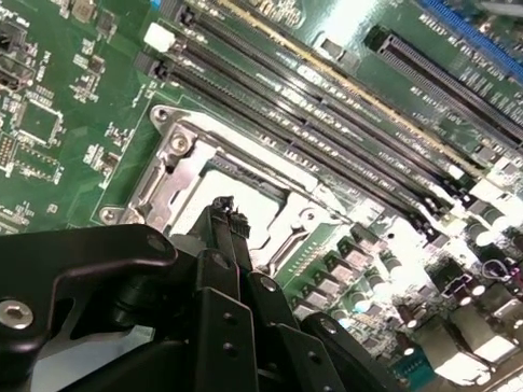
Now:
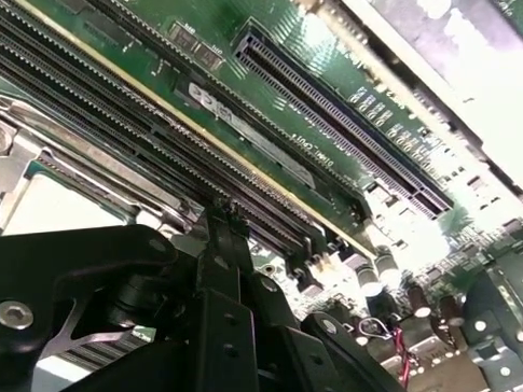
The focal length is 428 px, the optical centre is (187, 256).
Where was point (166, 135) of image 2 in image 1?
[318, 124]
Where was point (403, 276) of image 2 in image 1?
[508, 227]
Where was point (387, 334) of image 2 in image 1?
[506, 275]
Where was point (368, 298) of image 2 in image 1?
[480, 250]
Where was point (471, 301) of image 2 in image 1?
out of view
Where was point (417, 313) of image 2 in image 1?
out of view
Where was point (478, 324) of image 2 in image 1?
out of view
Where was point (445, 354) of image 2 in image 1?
out of view
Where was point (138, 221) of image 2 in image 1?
[288, 201]
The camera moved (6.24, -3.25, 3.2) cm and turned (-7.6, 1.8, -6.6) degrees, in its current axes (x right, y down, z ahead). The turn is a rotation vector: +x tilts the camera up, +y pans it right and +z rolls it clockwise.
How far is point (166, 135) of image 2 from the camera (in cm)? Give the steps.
Match in image 1: (318, 124)
Lens distortion: small
With the camera's turn undone = (318, 124) rotated by (7.6, -1.8, 6.6) degrees = (328, 77)
Parallax in x = 328 - 166 = 162 px
Pixels from centre = 328 - 187 = 141 px
Depth = (focal length * move right - pixels from centre * move ahead) / parallax = (428 * 6.24 - 141 * 3.2) / 162 = (2670.72 - 451.2) / 162 = 2219.52 / 162 = 13.7 cm
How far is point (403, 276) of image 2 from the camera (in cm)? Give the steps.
Match in image 1: (508, 227)
Lens distortion: small
With the camera's turn undone = (508, 227) rotated by (7.6, -1.8, 6.6) degrees = (496, 207)
Parallax in x = 496 - 403 = 93 px
Pixels from centre = 496 - 187 = 309 px
Depth = (focal length * move right - pixels from centre * move ahead) / parallax = (428 * 6.24 - 309 * 3.2) / 93 = (2670.72 - 988.8) / 93 = 1681.92 / 93 = 18.1 cm
